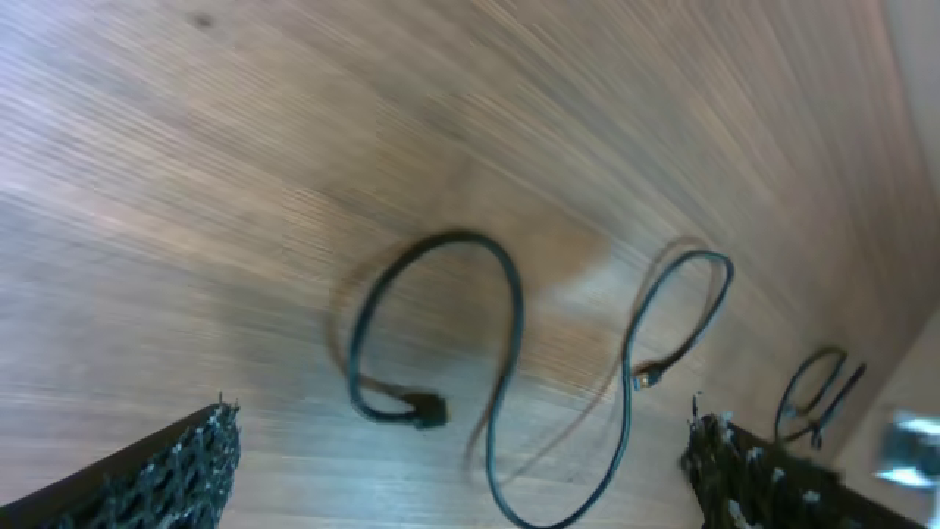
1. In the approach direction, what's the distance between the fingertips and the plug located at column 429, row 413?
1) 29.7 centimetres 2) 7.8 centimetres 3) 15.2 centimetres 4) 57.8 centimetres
3
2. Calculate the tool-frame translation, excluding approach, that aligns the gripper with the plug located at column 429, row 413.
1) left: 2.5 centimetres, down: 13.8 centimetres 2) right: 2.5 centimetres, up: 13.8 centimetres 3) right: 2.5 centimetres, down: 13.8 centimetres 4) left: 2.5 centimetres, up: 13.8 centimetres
1
